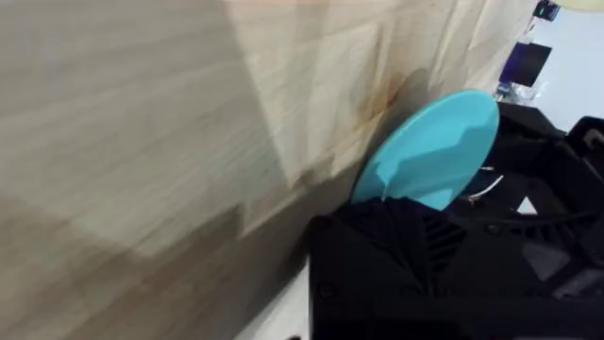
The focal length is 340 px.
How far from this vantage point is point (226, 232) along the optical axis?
0.10 metres

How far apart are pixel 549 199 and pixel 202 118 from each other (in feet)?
1.06

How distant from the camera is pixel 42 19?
0.04 m

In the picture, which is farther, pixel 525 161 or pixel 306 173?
pixel 525 161

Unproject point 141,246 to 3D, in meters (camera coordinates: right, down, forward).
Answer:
(-0.033, 0.015, 0.071)

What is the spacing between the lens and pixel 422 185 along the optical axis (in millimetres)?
212

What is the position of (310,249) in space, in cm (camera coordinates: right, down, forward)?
(0.5, 3.3, 14.8)

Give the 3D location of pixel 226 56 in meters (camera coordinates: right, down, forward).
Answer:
(-0.014, -0.023, 0.068)

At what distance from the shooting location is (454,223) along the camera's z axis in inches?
6.45

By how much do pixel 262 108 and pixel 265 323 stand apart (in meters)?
0.12

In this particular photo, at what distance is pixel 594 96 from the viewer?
1.92 meters

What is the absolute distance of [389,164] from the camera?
189mm

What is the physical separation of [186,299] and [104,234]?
0.04m

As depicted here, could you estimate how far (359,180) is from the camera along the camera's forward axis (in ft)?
0.59

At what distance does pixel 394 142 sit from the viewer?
0.609ft

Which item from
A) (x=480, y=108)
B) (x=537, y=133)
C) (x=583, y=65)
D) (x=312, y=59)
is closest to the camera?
(x=312, y=59)

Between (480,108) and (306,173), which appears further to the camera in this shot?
(480,108)

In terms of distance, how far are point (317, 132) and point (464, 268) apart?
0.08m

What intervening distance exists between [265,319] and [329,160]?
83mm

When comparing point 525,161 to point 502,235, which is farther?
point 525,161

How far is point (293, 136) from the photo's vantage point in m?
0.11

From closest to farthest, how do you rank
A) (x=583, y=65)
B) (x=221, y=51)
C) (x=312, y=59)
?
(x=221, y=51), (x=312, y=59), (x=583, y=65)
